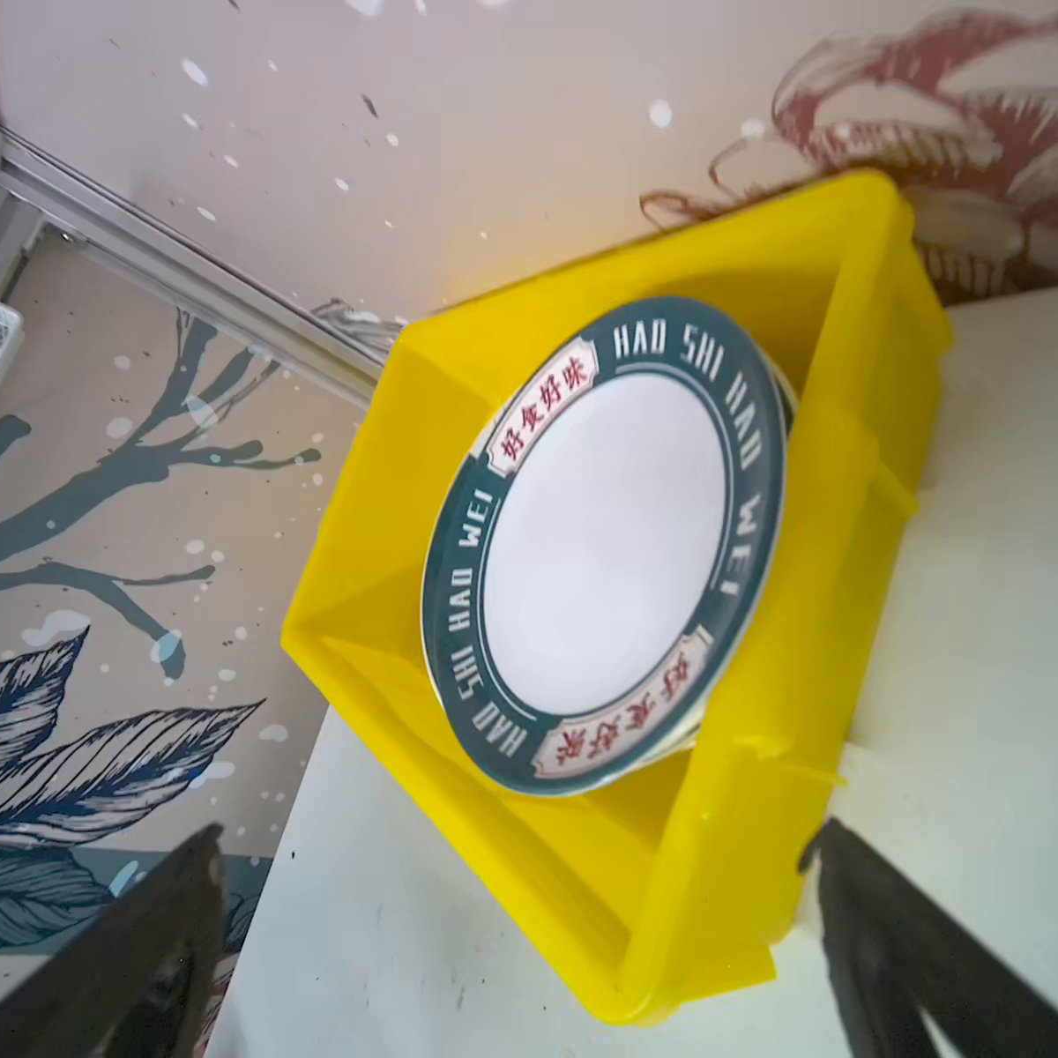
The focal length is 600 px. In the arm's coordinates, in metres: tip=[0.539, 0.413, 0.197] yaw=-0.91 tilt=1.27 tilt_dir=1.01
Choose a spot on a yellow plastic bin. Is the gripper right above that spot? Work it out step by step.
Yellow plastic bin: at (675, 927)
Where the gripper would land: (919, 923)
Error right in the image ≈ -0.028 m
Error up in the image ≈ -0.004 m
Image right, in the arm's axes = (cos(yaw), sin(yaw)) = (cos(-0.91), sin(-0.91)) = (0.614, -0.790)
Image up, in the arm's axes = (-sin(yaw), cos(yaw)) = (0.790, 0.614)
Move = error right * image right + error up * image up = -0.028 * (0.614, -0.790) + (-0.004) * (0.790, 0.614) = (-0.020, 0.020) m
Target = tip + move = (0.539, 0.413) + (-0.020, 0.020) = (0.519, 0.433) m
Distance to move = sqrt((-0.020)^2 + 0.020^2) = 0.028 m
Lined up (within 0.02 m)? 0.028 >= 0.02, so no
